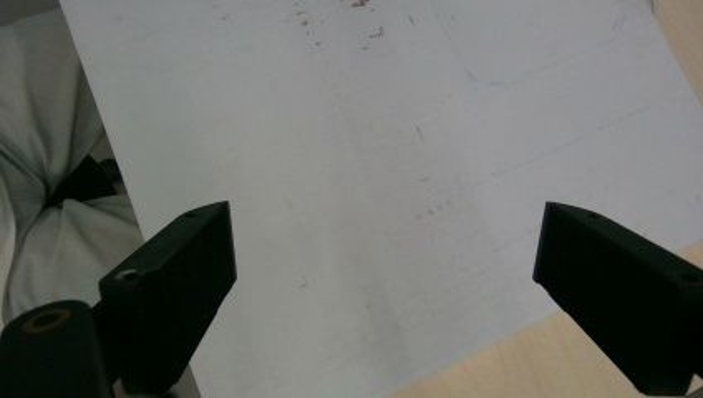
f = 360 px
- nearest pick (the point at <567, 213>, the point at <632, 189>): the point at <567, 213>
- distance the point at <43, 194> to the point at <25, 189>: 24 mm
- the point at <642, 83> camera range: 334 mm
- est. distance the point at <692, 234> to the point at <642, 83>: 143 mm
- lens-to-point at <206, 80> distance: 300 mm
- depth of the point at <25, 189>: 395 mm
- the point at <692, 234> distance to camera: 316 mm
